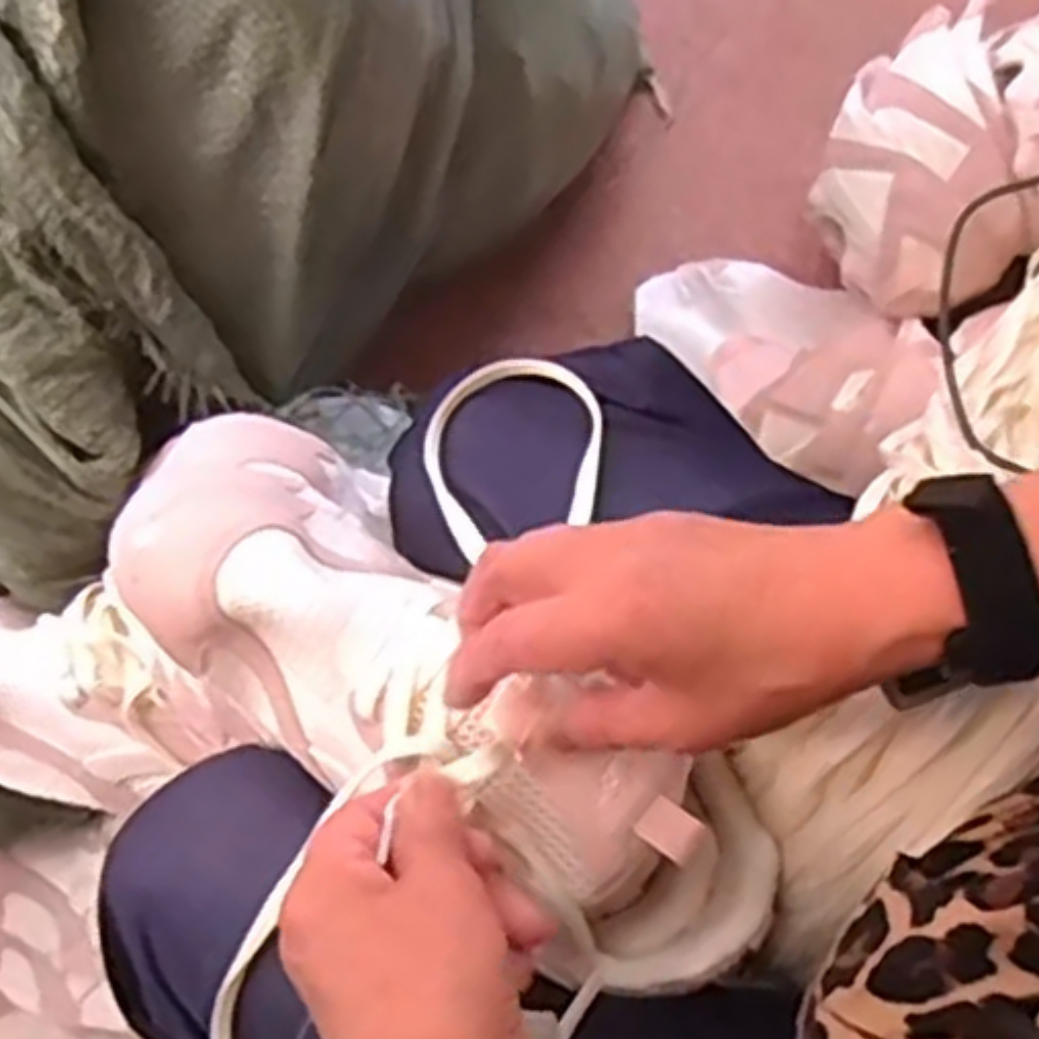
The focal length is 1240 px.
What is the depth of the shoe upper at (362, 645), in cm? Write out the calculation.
Edge pixels: (110, 540), (777, 901)
Actual size ≈ 28.0 cm
Apparent size = √((777 − 110)² + (901 − 540)²) = 758 px
Depth = focal length × actual size ÷ apparent size = 1240 × 28.0 ÷ 758 = 45.8 cm
